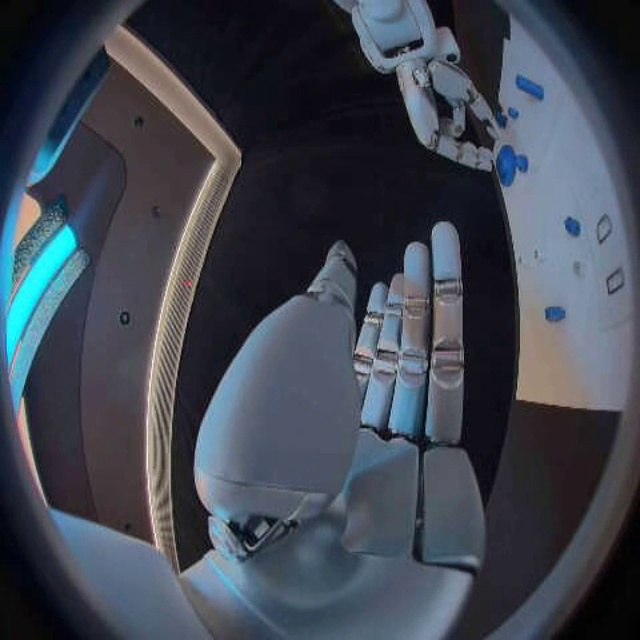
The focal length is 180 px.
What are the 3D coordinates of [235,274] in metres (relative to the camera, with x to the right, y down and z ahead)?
(-0.488, -0.205, 0.949)

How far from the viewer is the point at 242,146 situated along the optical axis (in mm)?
1380

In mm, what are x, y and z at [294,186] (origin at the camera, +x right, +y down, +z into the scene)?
(-160, -605, 926)

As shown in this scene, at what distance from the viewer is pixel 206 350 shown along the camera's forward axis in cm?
91.0

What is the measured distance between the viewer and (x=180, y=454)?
81.8 centimetres

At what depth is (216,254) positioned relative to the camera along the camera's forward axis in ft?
3.673

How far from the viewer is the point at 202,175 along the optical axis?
1.186 m

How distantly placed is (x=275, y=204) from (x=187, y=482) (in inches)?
56.15

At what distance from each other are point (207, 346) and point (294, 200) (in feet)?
2.628

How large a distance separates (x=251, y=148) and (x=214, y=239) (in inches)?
34.47

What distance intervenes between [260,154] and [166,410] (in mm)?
1775

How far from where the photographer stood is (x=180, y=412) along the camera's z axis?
898 millimetres

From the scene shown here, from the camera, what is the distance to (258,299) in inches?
32.17

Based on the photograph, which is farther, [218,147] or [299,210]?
[218,147]

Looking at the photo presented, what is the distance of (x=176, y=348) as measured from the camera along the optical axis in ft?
3.341

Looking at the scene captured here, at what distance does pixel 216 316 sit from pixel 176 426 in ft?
2.207

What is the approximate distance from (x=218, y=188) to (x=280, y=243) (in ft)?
3.278

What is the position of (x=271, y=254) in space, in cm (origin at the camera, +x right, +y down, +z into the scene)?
(-25.0, -25.8, 85.8)

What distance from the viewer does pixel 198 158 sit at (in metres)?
1.134

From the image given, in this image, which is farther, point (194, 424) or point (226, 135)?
point (226, 135)

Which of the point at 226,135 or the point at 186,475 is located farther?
the point at 226,135
